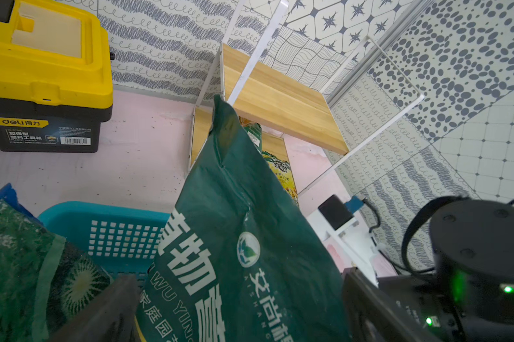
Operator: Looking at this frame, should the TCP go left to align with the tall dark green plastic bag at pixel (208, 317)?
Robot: yes
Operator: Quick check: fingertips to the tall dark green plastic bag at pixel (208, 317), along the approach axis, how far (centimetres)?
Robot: ~2.0 cm
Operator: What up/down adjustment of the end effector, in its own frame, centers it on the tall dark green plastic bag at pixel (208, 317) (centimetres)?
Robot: 5.7 cm down
